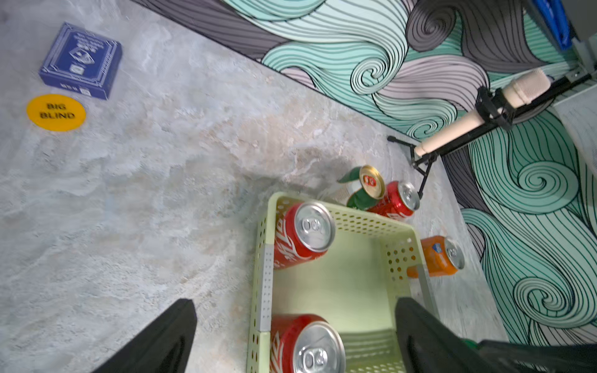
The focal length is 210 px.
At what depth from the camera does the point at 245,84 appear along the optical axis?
1.401ft

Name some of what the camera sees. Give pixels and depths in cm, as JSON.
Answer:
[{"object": "pale yellow-green basket", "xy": [267, 258], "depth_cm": 22.8}]

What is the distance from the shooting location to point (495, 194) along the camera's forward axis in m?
0.677

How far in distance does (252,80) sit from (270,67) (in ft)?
0.359

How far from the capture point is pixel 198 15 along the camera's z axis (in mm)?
419

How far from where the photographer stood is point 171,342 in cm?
7.7

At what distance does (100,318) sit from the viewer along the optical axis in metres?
0.209

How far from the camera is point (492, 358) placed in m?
0.170

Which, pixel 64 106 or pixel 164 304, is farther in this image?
pixel 64 106

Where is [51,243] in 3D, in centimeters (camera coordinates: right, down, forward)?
(-24.7, 5.0, 21.1)

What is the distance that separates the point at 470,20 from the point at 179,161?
0.654 metres

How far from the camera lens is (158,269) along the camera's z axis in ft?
0.807

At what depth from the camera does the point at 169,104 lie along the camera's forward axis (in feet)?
1.079

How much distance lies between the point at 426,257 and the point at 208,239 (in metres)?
0.363

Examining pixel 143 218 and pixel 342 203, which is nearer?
pixel 143 218

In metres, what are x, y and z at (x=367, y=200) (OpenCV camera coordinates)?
(0.112, 0.015, 0.319)

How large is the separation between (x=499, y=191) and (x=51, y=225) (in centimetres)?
101.7

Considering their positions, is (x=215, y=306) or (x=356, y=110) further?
(x=356, y=110)
